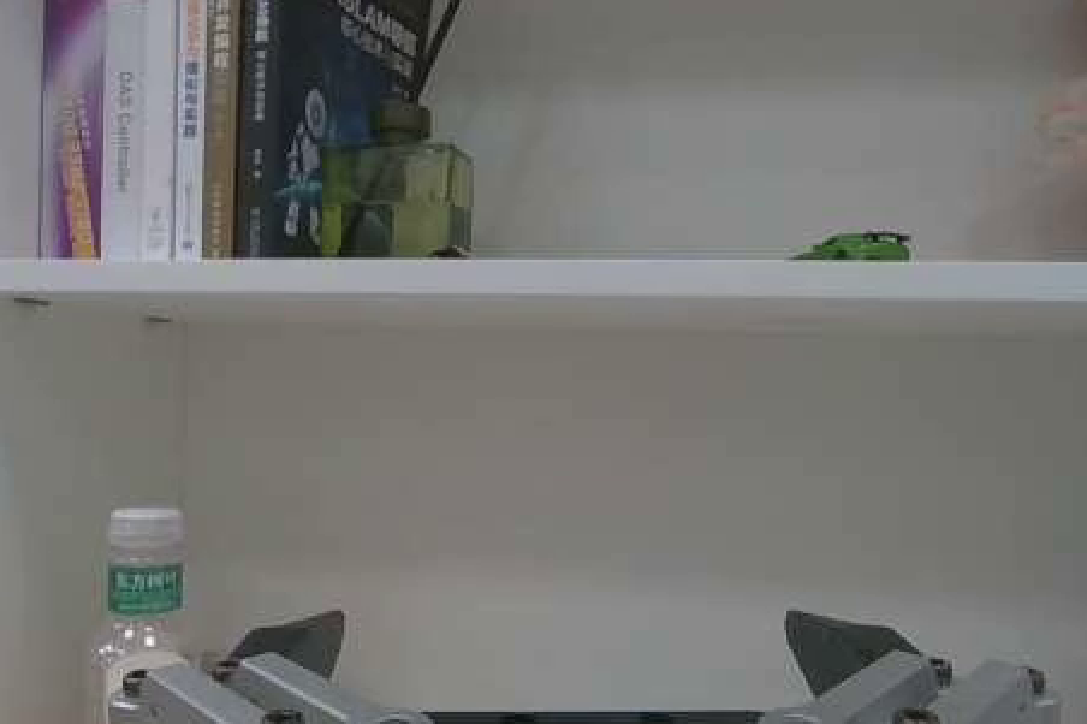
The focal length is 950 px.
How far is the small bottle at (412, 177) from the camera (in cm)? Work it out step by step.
Actual size: about 9.4 cm
Edge pixels: (323, 177), (470, 177)
Size in the image = 470 - 323 = 147 px
Depth = focal length * actual size / size in the image = 950 * 9.4 / 147 = 60.7 cm
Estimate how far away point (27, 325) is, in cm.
58.2
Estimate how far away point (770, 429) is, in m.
0.68
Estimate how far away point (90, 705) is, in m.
0.53
